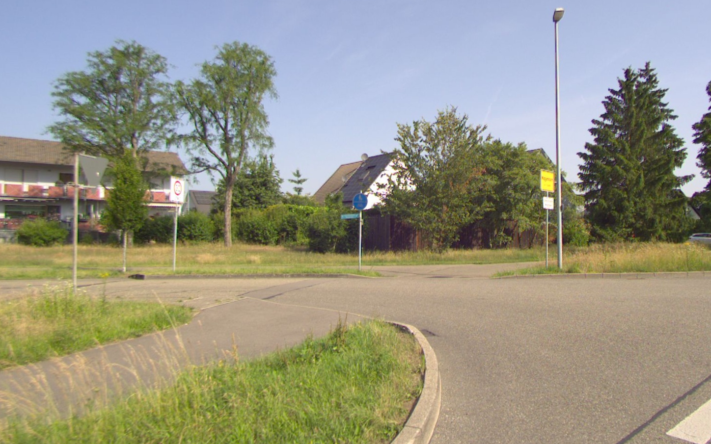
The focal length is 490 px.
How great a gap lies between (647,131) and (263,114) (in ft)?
98.6

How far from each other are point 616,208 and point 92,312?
126ft

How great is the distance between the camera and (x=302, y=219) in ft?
120

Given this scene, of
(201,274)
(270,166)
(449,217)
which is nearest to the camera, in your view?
(201,274)

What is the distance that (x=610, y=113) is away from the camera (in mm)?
42482

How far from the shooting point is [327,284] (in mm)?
13927

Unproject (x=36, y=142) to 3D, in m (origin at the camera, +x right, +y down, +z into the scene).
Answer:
(-29.26, -7.06, 46.69)

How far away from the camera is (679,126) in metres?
39.0

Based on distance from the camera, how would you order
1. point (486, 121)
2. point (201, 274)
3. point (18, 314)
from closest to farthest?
1. point (18, 314)
2. point (201, 274)
3. point (486, 121)

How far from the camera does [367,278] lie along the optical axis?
15.4 meters

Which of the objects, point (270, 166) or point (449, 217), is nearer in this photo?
point (449, 217)

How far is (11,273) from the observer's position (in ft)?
63.2

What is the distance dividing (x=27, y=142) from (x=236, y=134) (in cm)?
2678

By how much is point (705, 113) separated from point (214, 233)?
36.7m

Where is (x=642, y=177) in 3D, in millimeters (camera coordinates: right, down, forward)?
(22408, -3353, 36715)

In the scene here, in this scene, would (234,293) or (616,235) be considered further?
(616,235)

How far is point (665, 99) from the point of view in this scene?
42.4m

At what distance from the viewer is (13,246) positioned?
32.8 meters

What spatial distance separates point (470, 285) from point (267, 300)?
5.21 metres

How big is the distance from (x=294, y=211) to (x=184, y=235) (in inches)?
351

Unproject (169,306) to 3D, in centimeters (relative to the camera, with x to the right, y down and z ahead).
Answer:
(-325, 143, 879)

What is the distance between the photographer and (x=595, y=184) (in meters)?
42.2

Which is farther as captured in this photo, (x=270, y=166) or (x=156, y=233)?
(x=270, y=166)
